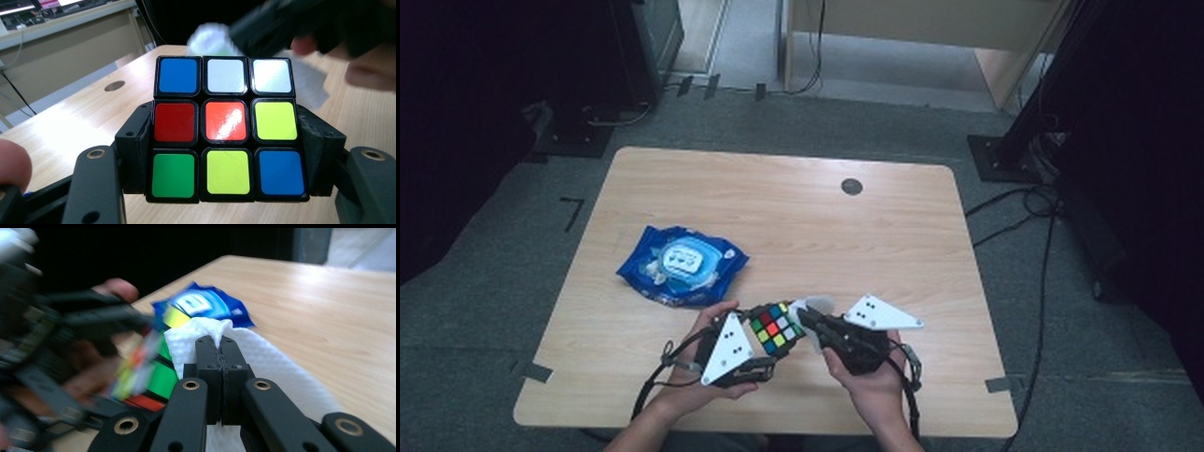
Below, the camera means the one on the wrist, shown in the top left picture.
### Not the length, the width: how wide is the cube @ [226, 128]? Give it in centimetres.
6.0 centimetres

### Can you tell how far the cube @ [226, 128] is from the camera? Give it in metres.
0.083 metres

